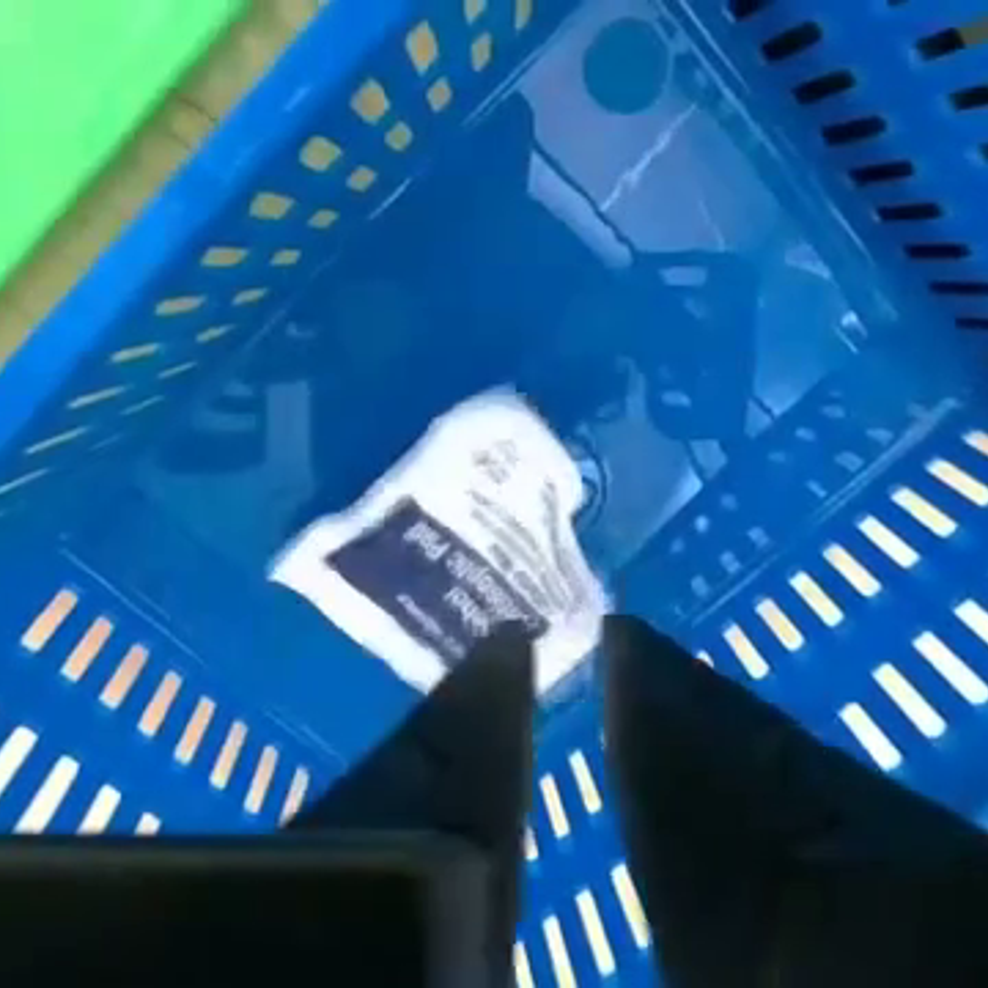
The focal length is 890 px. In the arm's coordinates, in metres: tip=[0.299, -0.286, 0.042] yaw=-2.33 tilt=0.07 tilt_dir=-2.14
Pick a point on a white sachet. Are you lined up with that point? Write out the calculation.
White sachet: pixel (459, 553)
Spot straight below the gripper: (526, 550)
Offset right in the image ≈ -0.011 m
Offset up in the image ≈ 0.000 m
Image right, in the arm's axes = (cos(yaw), sin(yaw)) = (cos(-2.33), sin(-2.33)) = (-0.688, -0.725)
Image up, in the arm's axes = (-sin(yaw), cos(yaw)) = (0.725, -0.688)
Move = offset right · image right + offset up · image up = -0.011 · (-0.688, -0.725) + 0.000 · (0.725, -0.688) = (0.008, 0.008) m
New position = tip + move = (0.299, -0.286) + (0.008, 0.008) = (0.307, -0.278) m
Length of the move = √(0.008² + 0.008²) = 0.011 m
Lined up (within 0.02 m)? 0.011 < 0.02, so yes
